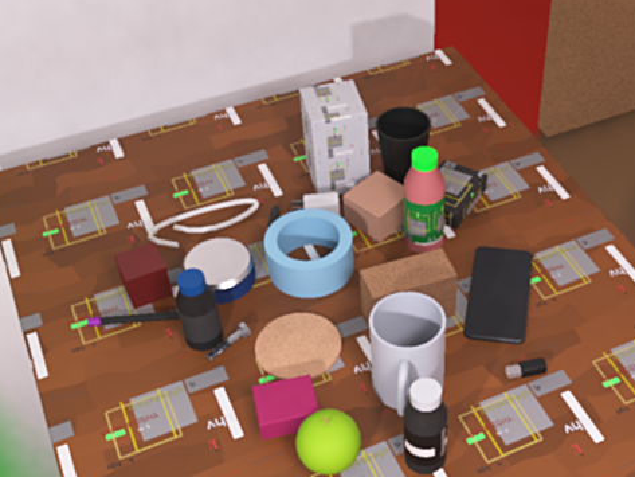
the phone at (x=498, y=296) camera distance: 46.0 inches
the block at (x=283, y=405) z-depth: 41.6 inches
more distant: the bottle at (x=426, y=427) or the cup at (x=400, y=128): the cup
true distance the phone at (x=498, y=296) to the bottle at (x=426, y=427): 10.4 inches
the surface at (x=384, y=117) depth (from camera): 51.3 inches
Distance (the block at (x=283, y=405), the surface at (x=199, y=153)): 18.7 inches
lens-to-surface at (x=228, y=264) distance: 47.3 inches
